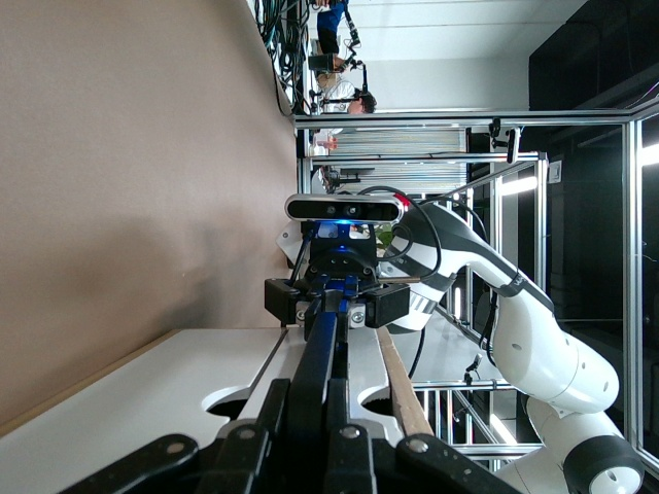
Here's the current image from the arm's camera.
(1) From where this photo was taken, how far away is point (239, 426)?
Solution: The depth is 5 inches.
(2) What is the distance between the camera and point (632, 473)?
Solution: It's 21 inches away.
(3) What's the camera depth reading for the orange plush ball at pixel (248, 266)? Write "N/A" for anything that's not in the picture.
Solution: N/A
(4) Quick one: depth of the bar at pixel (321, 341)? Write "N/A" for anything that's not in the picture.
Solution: Roughly 7 inches from the viewpoint.
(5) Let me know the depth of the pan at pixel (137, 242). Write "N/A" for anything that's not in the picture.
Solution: N/A
